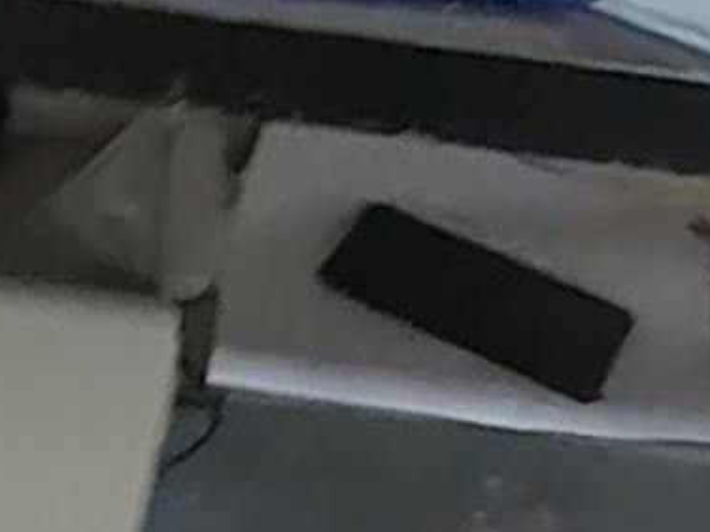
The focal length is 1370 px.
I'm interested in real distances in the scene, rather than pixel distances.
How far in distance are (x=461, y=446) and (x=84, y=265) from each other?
9.20 inches

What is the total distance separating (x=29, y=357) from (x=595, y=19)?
352 millimetres

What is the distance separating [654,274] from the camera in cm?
82.1

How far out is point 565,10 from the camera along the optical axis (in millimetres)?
444

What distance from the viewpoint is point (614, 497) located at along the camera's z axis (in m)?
0.703

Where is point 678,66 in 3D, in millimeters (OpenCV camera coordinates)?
(98, -61, 434)

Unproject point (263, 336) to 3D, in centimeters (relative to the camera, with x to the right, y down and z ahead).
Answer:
(-5.3, 4.1, 78.2)

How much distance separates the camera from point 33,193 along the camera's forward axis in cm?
74.5

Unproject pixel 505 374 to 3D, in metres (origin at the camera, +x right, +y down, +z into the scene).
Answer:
(0.079, 0.058, 0.743)

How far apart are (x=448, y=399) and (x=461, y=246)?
0.118 meters

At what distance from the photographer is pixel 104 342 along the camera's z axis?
0.669m

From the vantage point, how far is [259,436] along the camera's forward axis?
69.3 cm

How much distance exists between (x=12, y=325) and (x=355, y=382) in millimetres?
193

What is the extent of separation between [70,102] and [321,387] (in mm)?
205

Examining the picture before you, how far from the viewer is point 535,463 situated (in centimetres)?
70.6

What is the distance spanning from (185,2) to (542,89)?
0.373 ft

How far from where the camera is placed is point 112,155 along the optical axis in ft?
2.472

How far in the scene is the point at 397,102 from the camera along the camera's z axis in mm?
439
